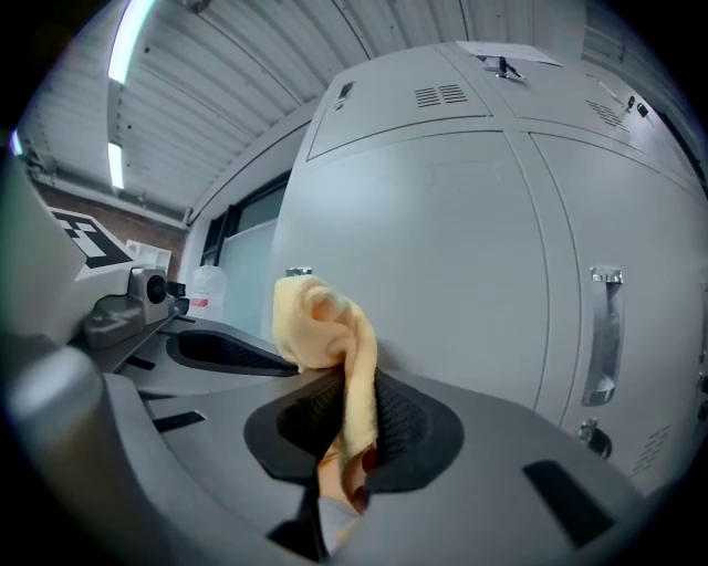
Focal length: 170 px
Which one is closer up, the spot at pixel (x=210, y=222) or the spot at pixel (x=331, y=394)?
spot at pixel (x=331, y=394)
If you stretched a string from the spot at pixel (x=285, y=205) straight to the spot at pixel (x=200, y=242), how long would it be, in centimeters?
385.8
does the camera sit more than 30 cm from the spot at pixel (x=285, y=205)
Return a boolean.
false
